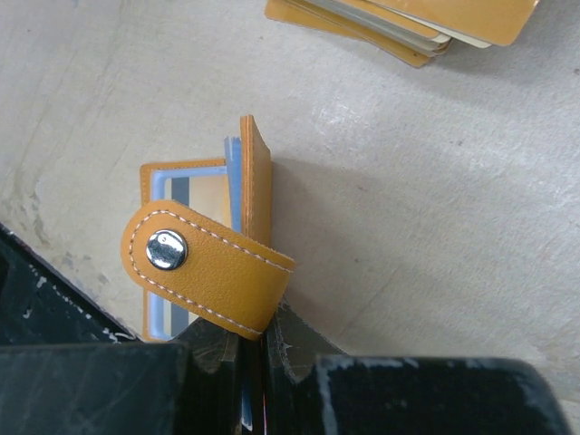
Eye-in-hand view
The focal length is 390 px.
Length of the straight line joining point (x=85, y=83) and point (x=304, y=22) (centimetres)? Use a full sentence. A string stretched from point (x=85, y=83) to point (x=304, y=22) would measure 15.1 centimetres.
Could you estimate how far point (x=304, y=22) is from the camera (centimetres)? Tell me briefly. The camera is separated from point (x=304, y=22) by 18.1 centimetres.
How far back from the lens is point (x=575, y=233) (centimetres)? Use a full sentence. As far as I can tell, point (x=575, y=233) is 14.5 centimetres from the camera.
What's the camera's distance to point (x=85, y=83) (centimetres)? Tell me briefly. The camera is separated from point (x=85, y=83) by 24.3 centimetres.
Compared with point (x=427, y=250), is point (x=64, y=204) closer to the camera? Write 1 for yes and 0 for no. 0
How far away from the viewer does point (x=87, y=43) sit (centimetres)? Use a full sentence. The distance from the camera to point (x=87, y=43) comes out to 24.1 centimetres.
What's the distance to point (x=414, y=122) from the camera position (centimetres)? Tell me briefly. The distance from the camera to point (x=414, y=122) is 16.5 centimetres.
